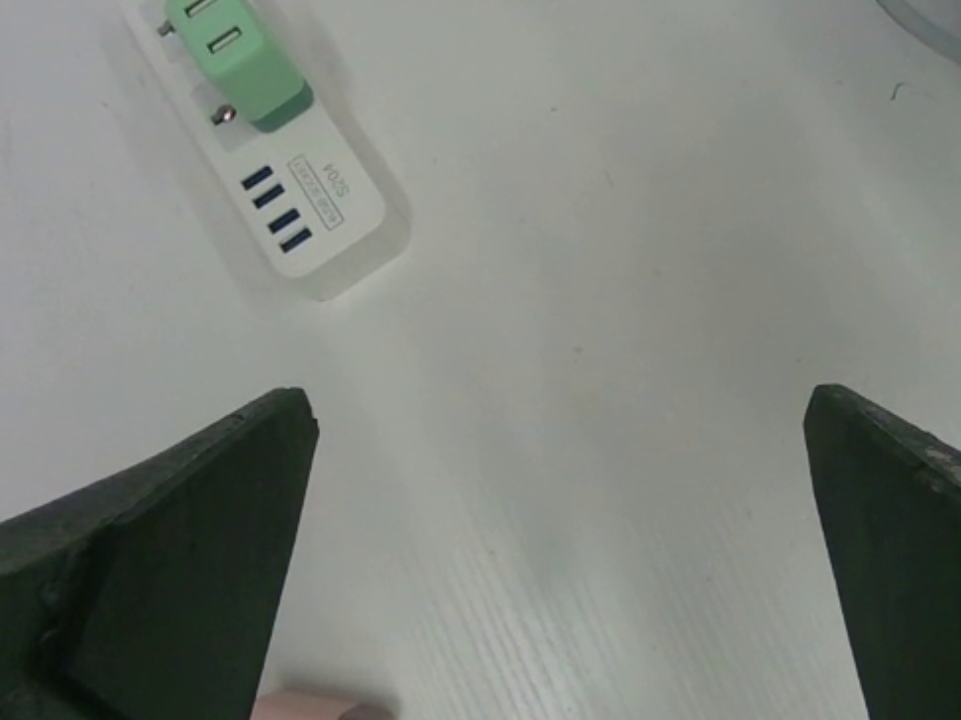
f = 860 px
Moving the green plug away from the photo's centre by pushing: which side is the pusher on, left or right?
Right
Would it be wrong to say the green plug is in the right half of the picture?
Yes
